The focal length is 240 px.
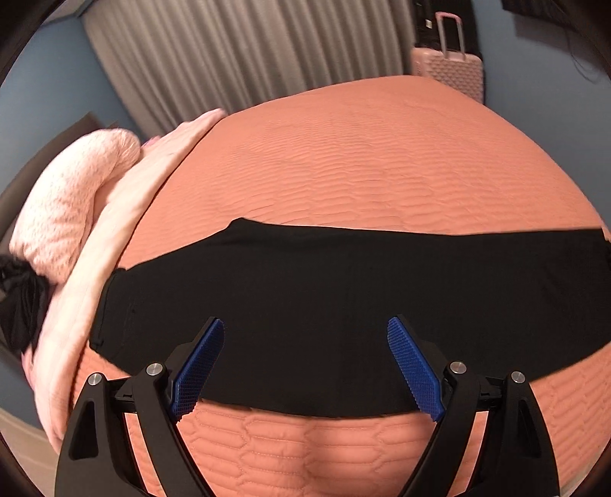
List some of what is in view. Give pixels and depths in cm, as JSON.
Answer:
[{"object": "black pants", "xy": [325, 306], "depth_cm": 27.9}, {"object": "salmon quilted bedspread", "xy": [363, 164], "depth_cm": 46.2}]

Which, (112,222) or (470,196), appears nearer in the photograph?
(470,196)

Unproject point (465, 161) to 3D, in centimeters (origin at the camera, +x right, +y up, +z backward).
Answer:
(32.9, 20.8, -40.0)

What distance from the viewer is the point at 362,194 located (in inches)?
15.78

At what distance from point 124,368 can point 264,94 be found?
1.967 m

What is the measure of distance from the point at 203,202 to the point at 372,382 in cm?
52.8

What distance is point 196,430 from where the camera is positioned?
213 millimetres

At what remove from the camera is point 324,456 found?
0.577 feet

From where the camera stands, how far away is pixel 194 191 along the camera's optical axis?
60.2cm

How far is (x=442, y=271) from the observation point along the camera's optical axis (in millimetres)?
271

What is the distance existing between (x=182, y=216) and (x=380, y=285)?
0.487 m

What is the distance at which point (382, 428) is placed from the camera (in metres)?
0.183

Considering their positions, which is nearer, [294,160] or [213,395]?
[213,395]

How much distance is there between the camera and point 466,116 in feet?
1.801

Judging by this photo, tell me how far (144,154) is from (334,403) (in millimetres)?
1460

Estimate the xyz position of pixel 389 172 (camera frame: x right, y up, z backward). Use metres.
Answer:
(0.154, 0.166, -0.424)

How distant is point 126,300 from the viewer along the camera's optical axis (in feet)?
1.209
